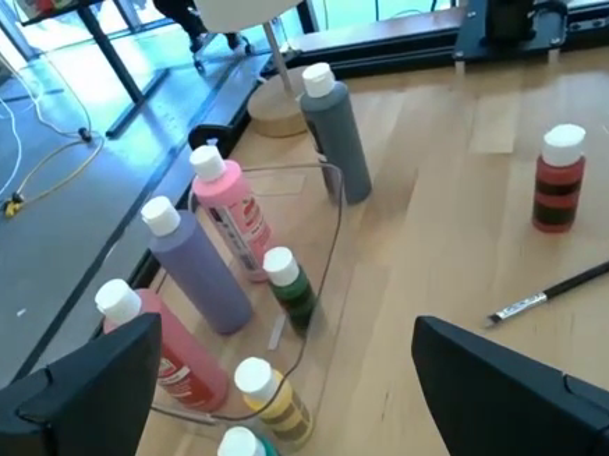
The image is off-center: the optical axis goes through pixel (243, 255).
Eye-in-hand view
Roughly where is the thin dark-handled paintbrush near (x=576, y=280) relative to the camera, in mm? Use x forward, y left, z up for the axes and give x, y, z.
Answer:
(370, -275, -21)
